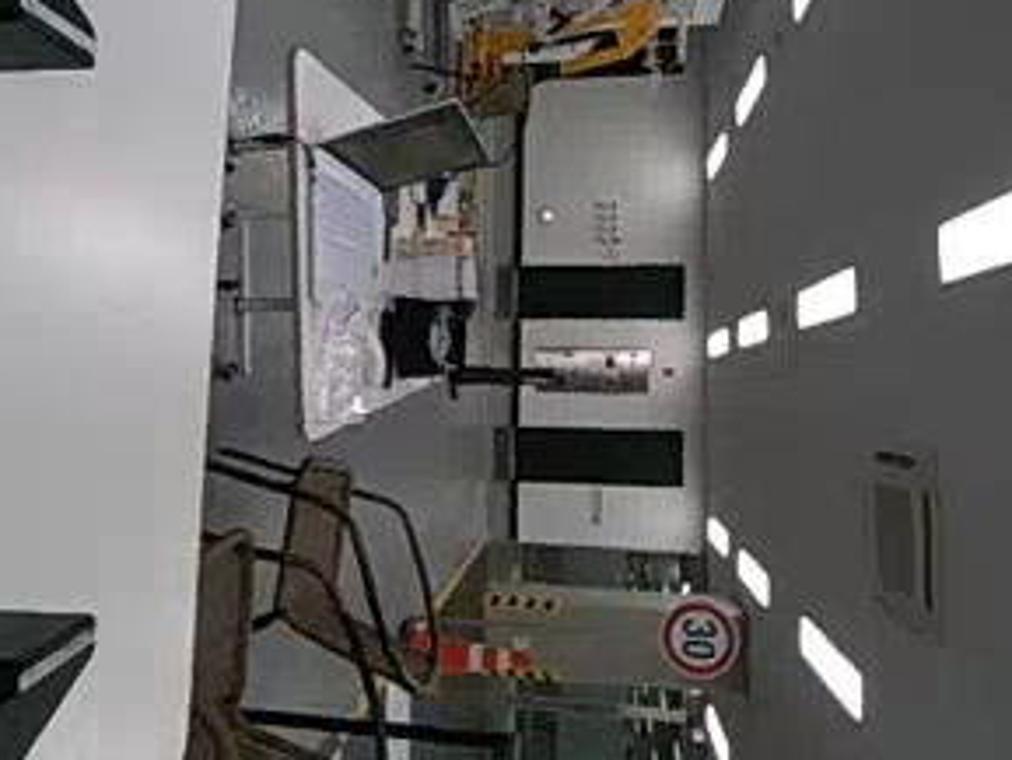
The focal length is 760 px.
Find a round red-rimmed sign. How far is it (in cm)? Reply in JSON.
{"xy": [702, 635], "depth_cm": 445.9}
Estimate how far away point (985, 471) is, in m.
3.030
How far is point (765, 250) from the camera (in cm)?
688.6
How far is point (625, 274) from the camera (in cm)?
1003.6
